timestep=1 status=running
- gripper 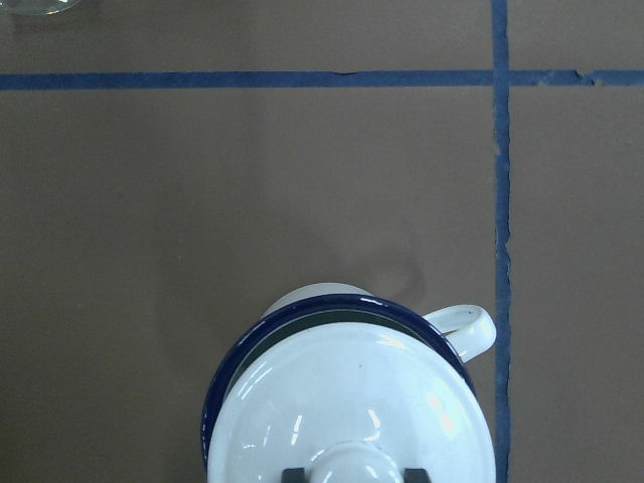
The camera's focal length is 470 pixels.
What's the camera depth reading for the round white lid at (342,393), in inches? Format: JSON {"value_in": 6.1}
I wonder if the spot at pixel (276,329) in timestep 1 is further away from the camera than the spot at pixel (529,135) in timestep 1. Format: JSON {"value": false}
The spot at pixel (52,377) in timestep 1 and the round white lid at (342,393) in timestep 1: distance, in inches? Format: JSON {"value_in": 8.5}
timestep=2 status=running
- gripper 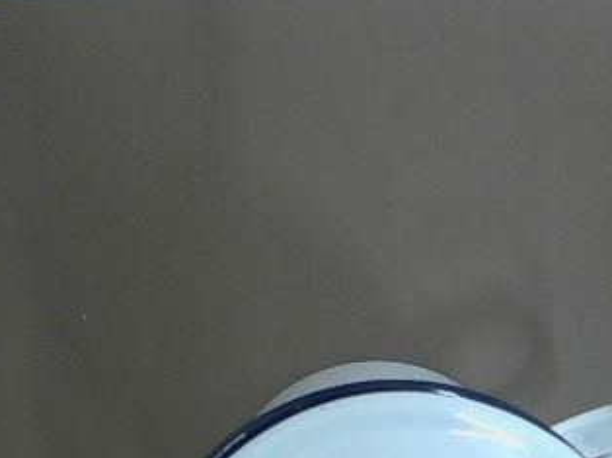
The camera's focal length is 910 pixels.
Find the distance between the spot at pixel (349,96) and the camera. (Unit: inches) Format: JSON {"value_in": 11.3}
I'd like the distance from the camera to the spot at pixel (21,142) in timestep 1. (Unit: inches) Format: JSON {"value_in": 11.1}
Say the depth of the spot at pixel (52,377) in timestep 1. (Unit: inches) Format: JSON {"value_in": 11.2}
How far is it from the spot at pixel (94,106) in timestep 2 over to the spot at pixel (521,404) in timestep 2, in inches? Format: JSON {"value_in": 6.5}
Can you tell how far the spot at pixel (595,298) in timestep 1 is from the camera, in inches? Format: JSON {"value_in": 11.4}
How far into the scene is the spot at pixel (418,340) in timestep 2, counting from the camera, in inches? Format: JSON {"value_in": 11.2}
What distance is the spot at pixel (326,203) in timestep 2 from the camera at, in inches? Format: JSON {"value_in": 11.3}
